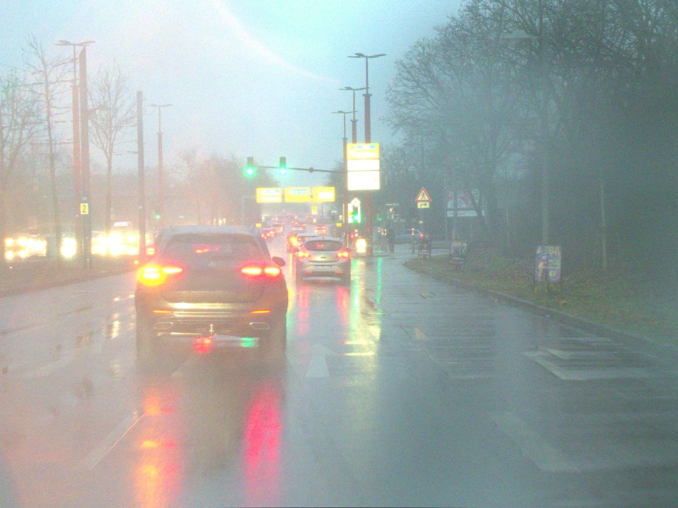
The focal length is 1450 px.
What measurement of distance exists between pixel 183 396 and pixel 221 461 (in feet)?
2.86

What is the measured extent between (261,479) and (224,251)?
267 cm

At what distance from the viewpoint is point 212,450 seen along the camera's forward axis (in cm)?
1688

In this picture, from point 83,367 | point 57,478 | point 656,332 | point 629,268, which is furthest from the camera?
point 629,268

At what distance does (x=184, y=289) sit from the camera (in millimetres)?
16948

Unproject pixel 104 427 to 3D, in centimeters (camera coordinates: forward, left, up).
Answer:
(1676, 271, -200)

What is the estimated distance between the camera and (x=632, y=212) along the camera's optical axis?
147 feet

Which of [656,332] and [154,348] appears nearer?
[154,348]

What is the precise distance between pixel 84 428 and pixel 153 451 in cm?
85

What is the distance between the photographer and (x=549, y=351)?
33.8 metres

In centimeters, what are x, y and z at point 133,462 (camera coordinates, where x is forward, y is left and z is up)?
(1669, 236, -238)

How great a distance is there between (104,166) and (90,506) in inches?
1873

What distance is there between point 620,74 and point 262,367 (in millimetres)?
23833

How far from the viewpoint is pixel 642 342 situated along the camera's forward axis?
20482 millimetres

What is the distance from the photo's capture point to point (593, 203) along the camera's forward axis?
50.3 m

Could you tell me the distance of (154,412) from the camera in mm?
16836

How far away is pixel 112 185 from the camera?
54828 millimetres

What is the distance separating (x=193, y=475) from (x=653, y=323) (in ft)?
30.0

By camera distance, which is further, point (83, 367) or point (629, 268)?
point (629, 268)

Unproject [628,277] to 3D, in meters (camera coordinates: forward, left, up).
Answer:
(37.52, -7.48, -0.61)

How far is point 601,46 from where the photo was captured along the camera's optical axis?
3893 cm

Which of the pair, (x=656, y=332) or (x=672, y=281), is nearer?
(x=656, y=332)

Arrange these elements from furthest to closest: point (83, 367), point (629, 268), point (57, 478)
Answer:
1. point (629, 268)
2. point (83, 367)
3. point (57, 478)
